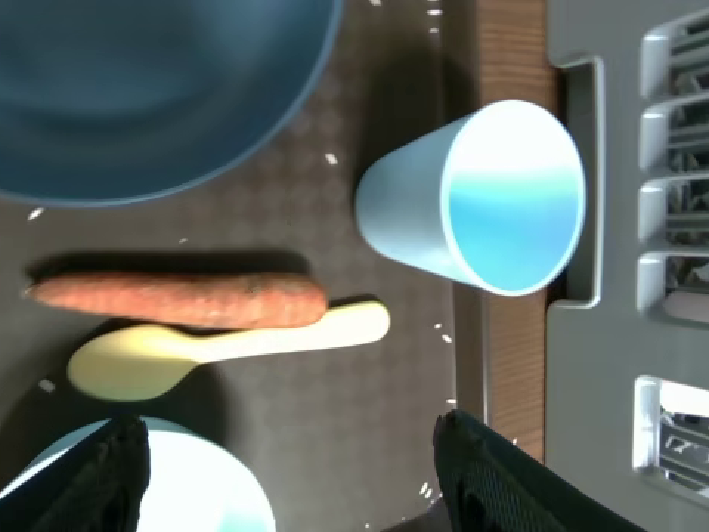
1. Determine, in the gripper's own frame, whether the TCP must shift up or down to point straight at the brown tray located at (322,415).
Down
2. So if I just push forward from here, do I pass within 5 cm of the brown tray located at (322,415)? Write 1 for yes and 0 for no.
0
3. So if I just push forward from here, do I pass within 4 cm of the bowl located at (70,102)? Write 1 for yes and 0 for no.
0
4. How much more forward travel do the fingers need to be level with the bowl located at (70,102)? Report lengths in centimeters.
Roughly 13.5 cm
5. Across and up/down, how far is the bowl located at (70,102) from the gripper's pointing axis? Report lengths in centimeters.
Left by 8.9 cm, up by 4.7 cm
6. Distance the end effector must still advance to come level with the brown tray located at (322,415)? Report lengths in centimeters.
Roughly 12.6 cm
